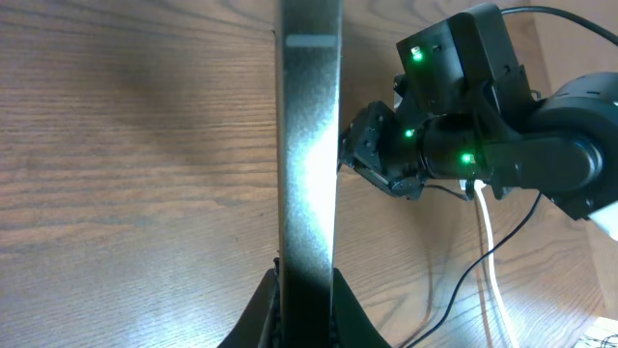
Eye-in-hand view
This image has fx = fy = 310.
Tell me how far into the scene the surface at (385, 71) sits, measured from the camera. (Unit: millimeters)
Around 491 mm
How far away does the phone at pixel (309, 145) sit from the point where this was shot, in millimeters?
Around 57 mm
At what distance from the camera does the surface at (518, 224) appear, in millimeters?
Around 616 mm
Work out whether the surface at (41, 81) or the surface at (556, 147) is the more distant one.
The surface at (41, 81)
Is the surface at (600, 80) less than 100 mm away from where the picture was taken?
No
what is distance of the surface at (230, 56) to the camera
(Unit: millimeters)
Around 366 mm
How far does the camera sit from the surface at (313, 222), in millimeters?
Around 61 mm
